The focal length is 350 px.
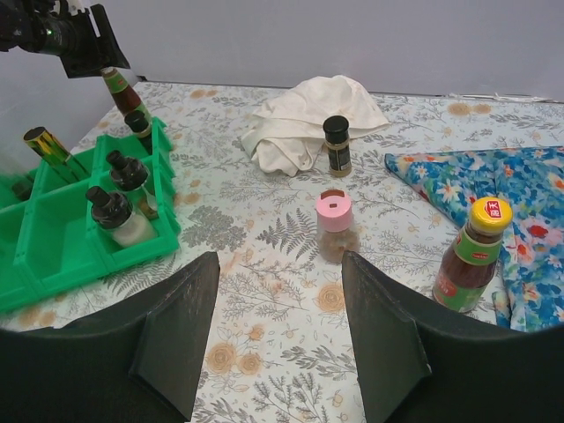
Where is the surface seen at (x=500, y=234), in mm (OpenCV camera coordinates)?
(198, 18, 310)

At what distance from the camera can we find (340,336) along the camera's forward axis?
45.0 centimetres

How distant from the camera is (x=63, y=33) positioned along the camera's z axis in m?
0.53

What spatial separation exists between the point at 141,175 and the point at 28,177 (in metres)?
0.37

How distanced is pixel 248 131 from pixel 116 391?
2.212 feet

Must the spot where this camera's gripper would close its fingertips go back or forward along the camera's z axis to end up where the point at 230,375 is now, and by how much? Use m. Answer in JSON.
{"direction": "forward", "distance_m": 0.299}

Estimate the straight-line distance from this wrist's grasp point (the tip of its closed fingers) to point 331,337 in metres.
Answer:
0.34

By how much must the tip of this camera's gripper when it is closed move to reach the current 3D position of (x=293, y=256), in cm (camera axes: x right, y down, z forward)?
(1.9, 4.5, 38.7)

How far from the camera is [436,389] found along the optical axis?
0.06 metres

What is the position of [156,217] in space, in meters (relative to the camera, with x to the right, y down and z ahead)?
(-0.226, 0.003, 0.621)

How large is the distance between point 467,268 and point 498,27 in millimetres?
481

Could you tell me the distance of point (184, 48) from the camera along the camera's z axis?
2.862 ft

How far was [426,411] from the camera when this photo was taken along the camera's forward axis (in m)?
0.07

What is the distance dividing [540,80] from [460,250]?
1.634 feet

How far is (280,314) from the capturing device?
1.592 feet

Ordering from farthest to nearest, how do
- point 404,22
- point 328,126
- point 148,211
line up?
point 404,22
point 148,211
point 328,126

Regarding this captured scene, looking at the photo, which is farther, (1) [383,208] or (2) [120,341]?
(1) [383,208]

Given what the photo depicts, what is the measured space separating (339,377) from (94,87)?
0.93m

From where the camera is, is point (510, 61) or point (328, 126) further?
point (510, 61)

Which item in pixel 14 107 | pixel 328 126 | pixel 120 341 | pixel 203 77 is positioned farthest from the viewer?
pixel 203 77

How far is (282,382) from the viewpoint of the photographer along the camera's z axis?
43.0 centimetres

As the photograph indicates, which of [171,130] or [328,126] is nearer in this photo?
[328,126]

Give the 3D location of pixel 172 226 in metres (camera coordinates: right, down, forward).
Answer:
(-0.184, 0.019, 0.577)

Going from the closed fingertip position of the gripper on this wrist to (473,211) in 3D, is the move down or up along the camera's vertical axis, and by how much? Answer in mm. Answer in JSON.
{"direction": "up", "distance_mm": 23}

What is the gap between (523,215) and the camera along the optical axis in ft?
1.53

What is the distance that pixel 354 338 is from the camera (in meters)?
0.12

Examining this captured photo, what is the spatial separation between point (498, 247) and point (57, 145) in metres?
0.68
